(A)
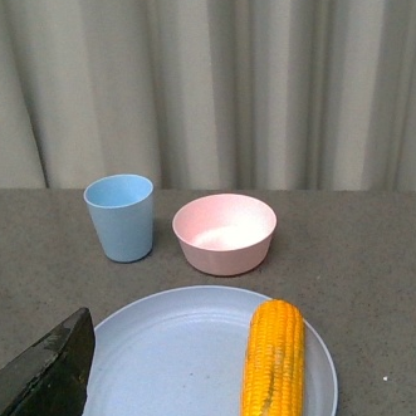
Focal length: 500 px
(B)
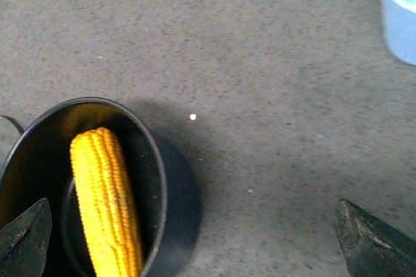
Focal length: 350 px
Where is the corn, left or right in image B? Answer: Left
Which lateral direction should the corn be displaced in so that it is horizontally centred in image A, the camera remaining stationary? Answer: Left
